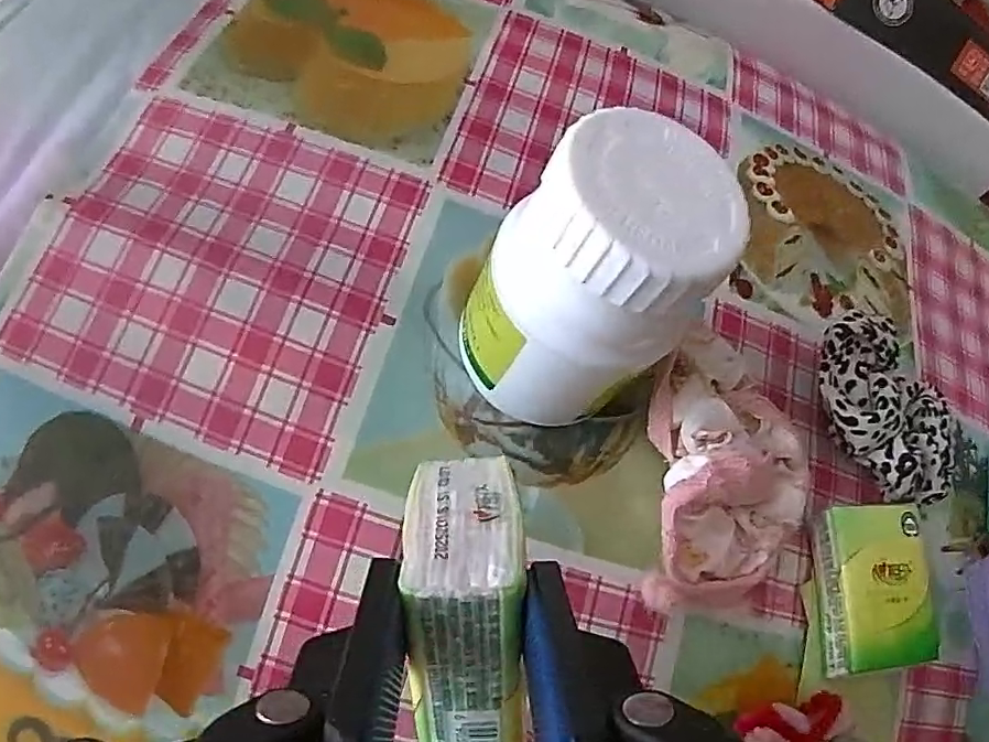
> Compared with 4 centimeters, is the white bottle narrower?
no
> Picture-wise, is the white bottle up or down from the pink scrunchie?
up
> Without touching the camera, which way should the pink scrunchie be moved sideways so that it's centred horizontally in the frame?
left
